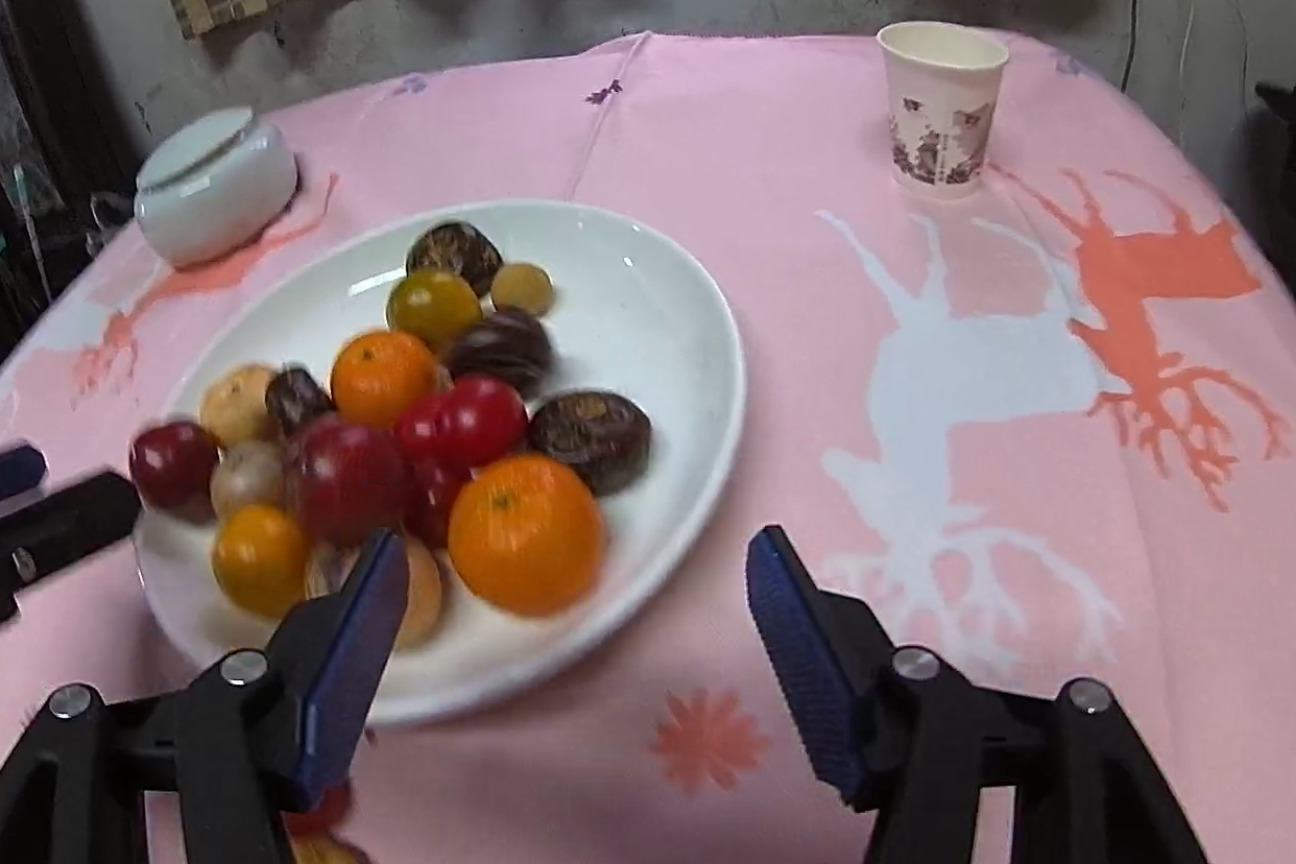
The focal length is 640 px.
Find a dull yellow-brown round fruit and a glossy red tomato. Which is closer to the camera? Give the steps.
Dull yellow-brown round fruit: at (233, 407), depth ≈ 24.4 cm
Glossy red tomato: at (482, 426), depth ≈ 20.3 cm
Depths: 20.3 < 24.4
Answer: glossy red tomato
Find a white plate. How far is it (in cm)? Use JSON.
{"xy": [639, 322], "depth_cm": 27.2}
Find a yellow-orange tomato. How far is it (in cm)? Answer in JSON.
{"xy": [262, 553], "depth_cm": 18.8}
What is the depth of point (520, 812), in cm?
15.5
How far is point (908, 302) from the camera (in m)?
0.26
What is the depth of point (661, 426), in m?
0.23
